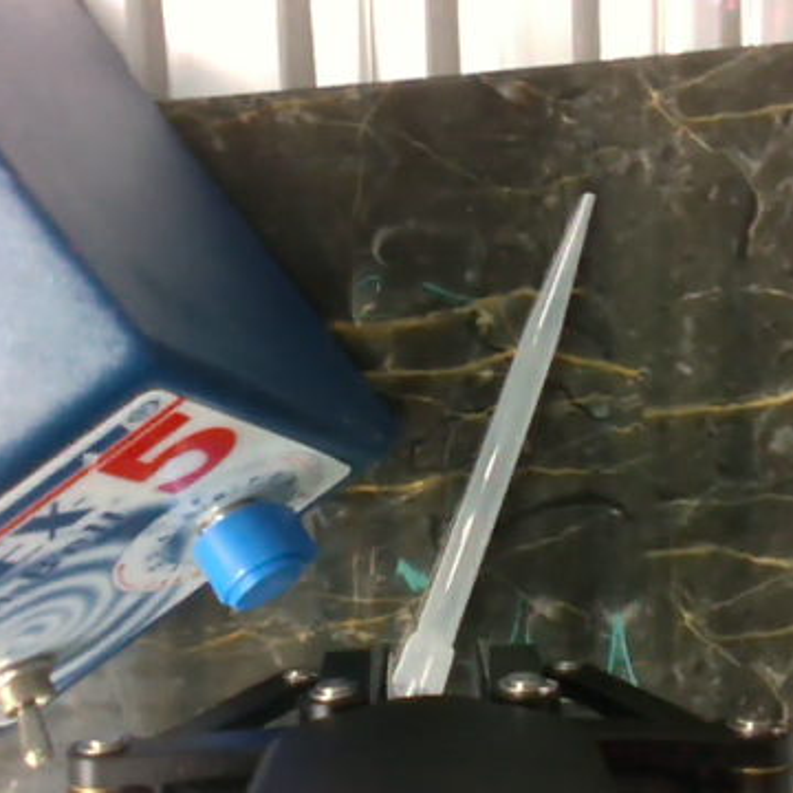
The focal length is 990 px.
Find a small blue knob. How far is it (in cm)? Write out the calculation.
Position in the image: (252, 549)
Opposite edges: (207, 579), (300, 525)
Apparent size = sqrt((300 - 207)^2 + (579 - 525)^2) = 108 px
Physical size ≈ 2.2 cm
Distance = focal length * physical size / apparent size = 990 * 2.2 / 108 = 20.2 cm
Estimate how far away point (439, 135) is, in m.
0.27
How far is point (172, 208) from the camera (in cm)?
20.7
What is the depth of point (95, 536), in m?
0.18
